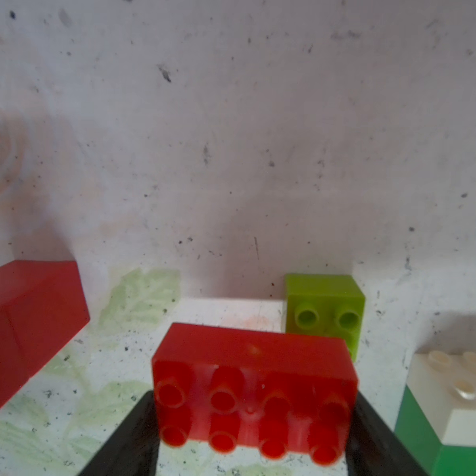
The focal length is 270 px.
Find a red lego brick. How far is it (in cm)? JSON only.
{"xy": [263, 390], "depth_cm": 8.2}
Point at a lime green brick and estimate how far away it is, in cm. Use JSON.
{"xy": [326, 298], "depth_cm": 10.9}
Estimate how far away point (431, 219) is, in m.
0.116
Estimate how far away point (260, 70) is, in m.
0.101
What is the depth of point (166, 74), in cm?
10.3
